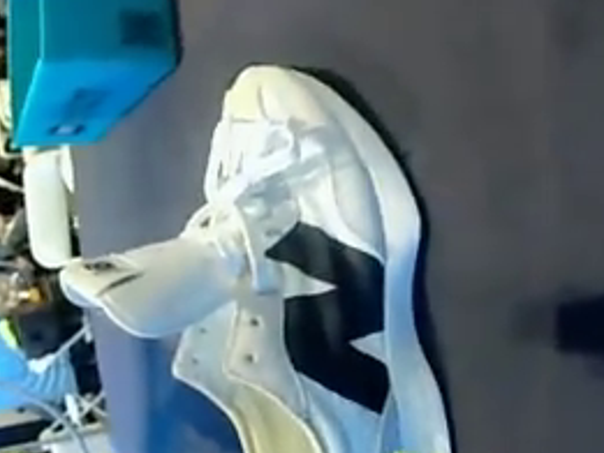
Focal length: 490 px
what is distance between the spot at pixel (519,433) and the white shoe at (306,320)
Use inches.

5.0 inches

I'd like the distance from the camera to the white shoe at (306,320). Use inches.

8.9 inches

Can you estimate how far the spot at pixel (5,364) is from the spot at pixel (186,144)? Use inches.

114.9 inches

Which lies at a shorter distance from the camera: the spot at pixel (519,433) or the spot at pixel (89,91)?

the spot at pixel (519,433)

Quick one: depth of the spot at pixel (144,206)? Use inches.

23.7 inches

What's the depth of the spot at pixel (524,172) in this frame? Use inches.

8.3 inches

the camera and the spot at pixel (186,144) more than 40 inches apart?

nope

